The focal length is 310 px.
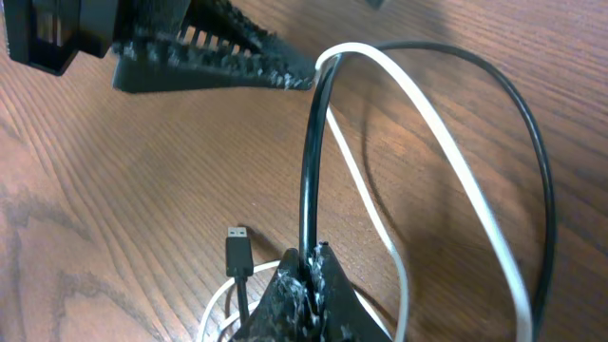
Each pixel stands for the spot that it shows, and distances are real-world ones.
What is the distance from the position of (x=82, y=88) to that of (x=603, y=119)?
16.23 inches

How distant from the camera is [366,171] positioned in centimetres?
19.8

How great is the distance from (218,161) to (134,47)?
137 millimetres

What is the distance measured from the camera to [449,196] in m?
0.18

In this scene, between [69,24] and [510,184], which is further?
[510,184]

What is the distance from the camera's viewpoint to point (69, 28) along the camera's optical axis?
0.09 meters

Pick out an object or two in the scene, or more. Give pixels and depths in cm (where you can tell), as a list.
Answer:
- black plug (237, 250): 17.8 cm
- black cable (308, 161)

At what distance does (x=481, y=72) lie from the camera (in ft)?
0.68

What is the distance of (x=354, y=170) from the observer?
20.0 centimetres

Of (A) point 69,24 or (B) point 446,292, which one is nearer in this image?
(A) point 69,24

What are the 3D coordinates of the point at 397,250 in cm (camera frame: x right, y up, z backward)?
(5.5, -4.6, -17.5)

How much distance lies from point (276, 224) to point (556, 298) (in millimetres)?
151

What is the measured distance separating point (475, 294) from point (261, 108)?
0.18 meters

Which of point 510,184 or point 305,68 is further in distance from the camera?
point 510,184

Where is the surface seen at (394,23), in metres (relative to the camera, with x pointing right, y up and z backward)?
(0.073, 0.115, -0.240)

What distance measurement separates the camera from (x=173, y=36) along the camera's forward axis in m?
0.11

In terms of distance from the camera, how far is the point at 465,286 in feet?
0.53

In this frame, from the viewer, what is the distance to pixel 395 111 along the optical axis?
0.21m
